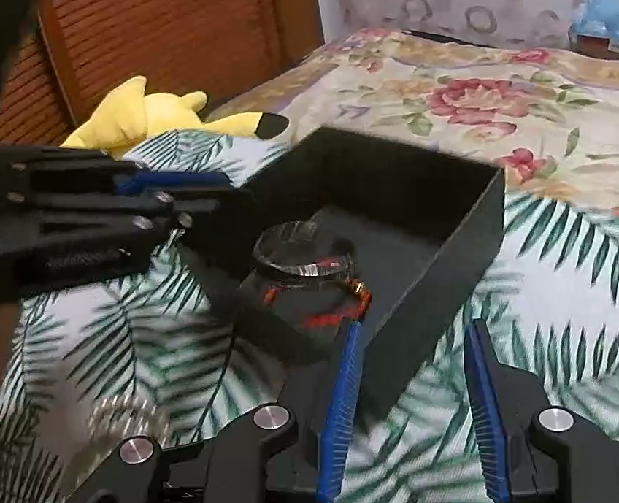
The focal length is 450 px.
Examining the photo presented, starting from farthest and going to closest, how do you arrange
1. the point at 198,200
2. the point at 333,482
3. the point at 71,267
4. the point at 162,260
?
1. the point at 162,260
2. the point at 198,200
3. the point at 71,267
4. the point at 333,482

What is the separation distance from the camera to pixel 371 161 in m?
0.27

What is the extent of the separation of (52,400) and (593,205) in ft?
2.47

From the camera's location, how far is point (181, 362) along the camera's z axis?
25.0 centimetres

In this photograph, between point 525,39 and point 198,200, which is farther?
point 525,39

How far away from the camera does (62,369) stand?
0.879ft

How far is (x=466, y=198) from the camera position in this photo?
0.758 ft

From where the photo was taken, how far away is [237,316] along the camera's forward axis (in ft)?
0.75

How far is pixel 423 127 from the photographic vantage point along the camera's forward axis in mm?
941

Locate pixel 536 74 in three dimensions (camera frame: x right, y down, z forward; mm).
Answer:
(598, -482, 1038)

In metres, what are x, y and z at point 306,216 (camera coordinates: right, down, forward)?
(-0.002, -0.023, 0.301)

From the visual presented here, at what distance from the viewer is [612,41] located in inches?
52.09

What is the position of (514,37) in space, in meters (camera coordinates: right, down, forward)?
(0.895, -0.978, 1.719)

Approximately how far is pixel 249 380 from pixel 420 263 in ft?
0.38

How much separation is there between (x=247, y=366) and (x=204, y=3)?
116.0cm

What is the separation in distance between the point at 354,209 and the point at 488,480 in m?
0.24

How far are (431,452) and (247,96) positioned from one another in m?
1.08

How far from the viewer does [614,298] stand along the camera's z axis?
196 millimetres

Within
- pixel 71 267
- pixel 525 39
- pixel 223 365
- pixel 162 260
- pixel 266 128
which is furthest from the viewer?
pixel 525 39

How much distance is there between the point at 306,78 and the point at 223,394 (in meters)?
1.11

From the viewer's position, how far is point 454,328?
0.713ft

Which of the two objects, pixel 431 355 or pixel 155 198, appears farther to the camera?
pixel 431 355

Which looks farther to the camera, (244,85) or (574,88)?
(244,85)
